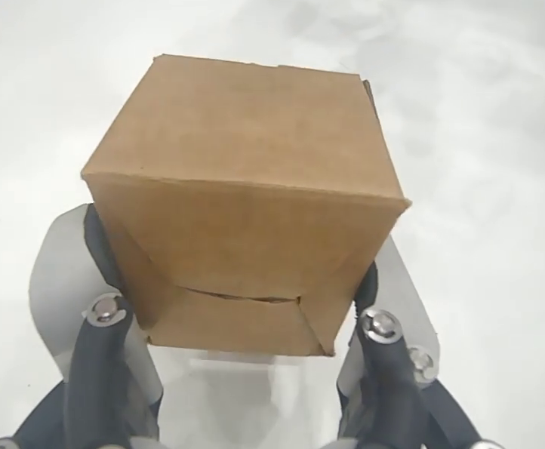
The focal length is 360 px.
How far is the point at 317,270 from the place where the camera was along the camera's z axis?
106 millimetres

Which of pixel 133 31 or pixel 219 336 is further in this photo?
pixel 133 31

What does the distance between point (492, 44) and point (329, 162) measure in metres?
0.369

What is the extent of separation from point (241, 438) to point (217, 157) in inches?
5.07

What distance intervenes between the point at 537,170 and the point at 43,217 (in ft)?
1.128

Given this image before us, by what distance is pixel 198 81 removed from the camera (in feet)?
0.398

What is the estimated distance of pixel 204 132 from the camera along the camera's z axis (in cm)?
9.8

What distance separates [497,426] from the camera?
0.586 feet

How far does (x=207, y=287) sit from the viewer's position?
111 millimetres

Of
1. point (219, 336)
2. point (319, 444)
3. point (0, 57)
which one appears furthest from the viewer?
point (0, 57)

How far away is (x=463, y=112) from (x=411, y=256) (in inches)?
5.96

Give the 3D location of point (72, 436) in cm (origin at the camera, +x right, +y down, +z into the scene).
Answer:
(-3.6, 3.9, 6.1)

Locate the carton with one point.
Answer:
(244, 204)

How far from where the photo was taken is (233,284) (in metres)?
0.110

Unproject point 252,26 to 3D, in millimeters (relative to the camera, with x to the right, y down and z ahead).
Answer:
(-17, -169, 309)

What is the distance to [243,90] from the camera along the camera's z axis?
4.69 inches

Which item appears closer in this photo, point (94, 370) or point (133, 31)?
point (94, 370)

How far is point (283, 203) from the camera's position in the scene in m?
0.089
